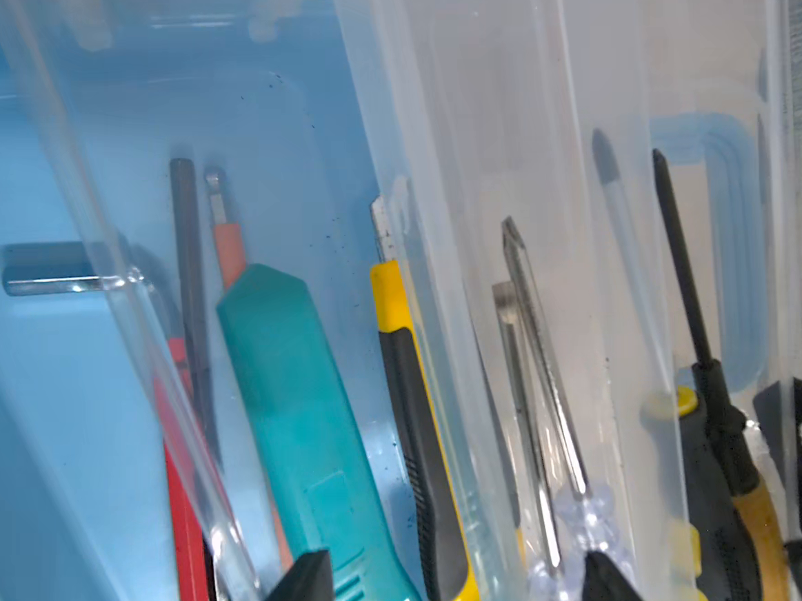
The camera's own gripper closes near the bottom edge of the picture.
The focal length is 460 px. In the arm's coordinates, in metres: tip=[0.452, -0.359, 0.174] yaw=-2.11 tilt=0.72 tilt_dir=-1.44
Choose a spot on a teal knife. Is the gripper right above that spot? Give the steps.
Teal knife: at (318, 451)
Spot straight below the gripper: (345, 487)
Gap right in the image ≈ -0.007 m
Gap up in the image ≈ 0.011 m
Image right, in the arm's axes = (cos(yaw), sin(yaw)) = (cos(-2.11), sin(-2.11)) = (-0.513, -0.858)
Image up, in the arm's axes = (-sin(yaw), cos(yaw)) = (0.858, -0.513)
Move = gap right × image right + gap up × image up = -0.007 × (-0.513, -0.858) + 0.011 × (0.858, -0.513) = (0.013, 0.000) m
New position = tip + move = (0.452, -0.359) + (0.013, 0.000) = (0.465, -0.359) m
Length of the move = √(0.013² + 0.000²) = 0.013 m
Lined up (within 0.02 m)? 0.013 < 0.02, so yes
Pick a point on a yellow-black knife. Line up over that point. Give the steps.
Yellow-black knife: at (427, 451)
Spot straight below the gripper: (345, 487)
Gap right in the image ≈ 0.028 m
Gap up in the image ≈ 0.006 m
Image right, in the arm's axes = (cos(yaw), sin(yaw)) = (cos(-2.11), sin(-2.11)) = (-0.513, -0.858)
Image up, in the arm's axes = (-sin(yaw), cos(yaw)) = (0.858, -0.513)
Move = gap right × image right + gap up × image up = 0.028 × (-0.513, -0.858) + 0.006 × (0.858, -0.513) = (-0.009, -0.027) m
New position = tip + move = (0.452, -0.359) + (-0.009, -0.027) = (0.443, -0.386) m
Length of the move = √((-0.009)² + (-0.027)²) = 0.028 m
Lined up before moving (within 0.02 m)? 0.028 ≥ 0.02, so no
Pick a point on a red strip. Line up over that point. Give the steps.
Red strip: at (187, 524)
Spot straight below the gripper: (345, 487)
Gap right in the image ≈ -0.033 m
Gap up in the image ≈ -0.038 m
Image right, in the arm's axes = (cos(yaw), sin(yaw)) = (cos(-2.11), sin(-2.11)) = (-0.513, -0.858)
Image up, in the arm's axes = (-sin(yaw), cos(yaw)) = (0.858, -0.513)
Move = gap right × image right + gap up × image up = -0.033 × (-0.513, -0.858) + (-0.038) × (0.858, -0.513) = (-0.016, 0.048) m
New position = tip + move = (0.452, -0.359) + (-0.016, 0.048) = (0.436, -0.311) m
Length of the move = √((-0.016)² + 0.048²) = 0.051 m
Lined up before moving (within 0.02 m)? 0.051 ≥ 0.02, so no
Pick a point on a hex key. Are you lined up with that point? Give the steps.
Hex key: at (61, 276)
Spot straight below the gripper: (345, 487)
Gap right in the image ≈ -0.071 m
Gap up in the image ≈ 0.061 m
Image right, in the arm's axes = (cos(yaw), sin(yaw)) = (cos(-2.11), sin(-2.11)) = (-0.513, -0.858)
Image up, in the arm's axes = (-sin(yaw), cos(yaw)) = (0.858, -0.513)
Move = gap right × image right + gap up × image up = -0.071 × (-0.513, -0.858) + 0.061 × (0.858, -0.513) = (0.089, 0.030) m
New position = tip + move = (0.452, -0.359) + (0.089, 0.030) = (0.541, -0.329) m
Length of the move = √(0.089² + 0.030²) = 0.094 m
Lined up (within 0.02 m)? 0.094 ≥ 0.02, so no
